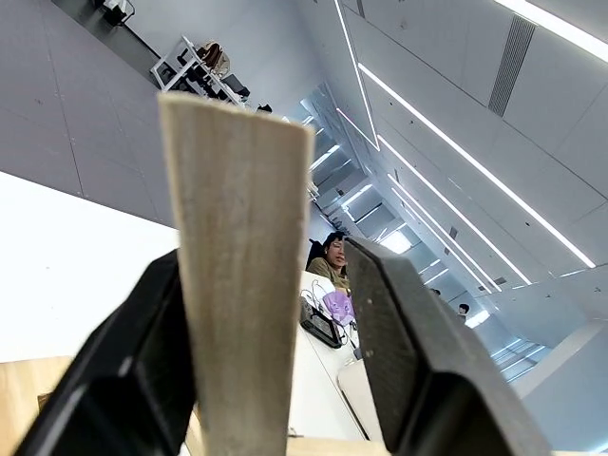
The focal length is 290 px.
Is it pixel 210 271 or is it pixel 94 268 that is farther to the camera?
pixel 94 268

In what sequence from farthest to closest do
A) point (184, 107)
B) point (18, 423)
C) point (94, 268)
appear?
point (94, 268), point (18, 423), point (184, 107)

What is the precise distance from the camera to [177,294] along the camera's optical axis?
0.208ft

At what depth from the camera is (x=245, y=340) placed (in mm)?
63

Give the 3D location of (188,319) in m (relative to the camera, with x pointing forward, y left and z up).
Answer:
(0.062, 0.024, -0.018)

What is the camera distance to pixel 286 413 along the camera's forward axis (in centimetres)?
7.4

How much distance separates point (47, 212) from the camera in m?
0.34

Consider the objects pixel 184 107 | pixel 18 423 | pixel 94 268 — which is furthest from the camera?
pixel 94 268

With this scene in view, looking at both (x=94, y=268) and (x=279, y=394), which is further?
(x=94, y=268)

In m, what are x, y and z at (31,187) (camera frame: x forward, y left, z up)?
(0.344, 0.324, 0.062)

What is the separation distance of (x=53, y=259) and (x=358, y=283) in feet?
1.17

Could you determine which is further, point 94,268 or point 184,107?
point 94,268

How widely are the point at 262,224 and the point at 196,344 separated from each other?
31 mm

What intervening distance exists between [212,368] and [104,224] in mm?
424

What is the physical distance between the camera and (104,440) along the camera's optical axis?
0.05m

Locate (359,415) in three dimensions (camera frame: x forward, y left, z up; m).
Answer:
(0.670, -0.137, -0.412)

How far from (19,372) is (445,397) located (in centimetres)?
25.0

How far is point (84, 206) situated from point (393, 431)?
18.21 inches

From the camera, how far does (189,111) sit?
51 mm

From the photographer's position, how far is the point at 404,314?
0.06 meters

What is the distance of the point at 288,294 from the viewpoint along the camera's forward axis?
6.1 cm

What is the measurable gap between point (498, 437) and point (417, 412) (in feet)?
0.05

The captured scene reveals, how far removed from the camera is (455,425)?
5.4cm
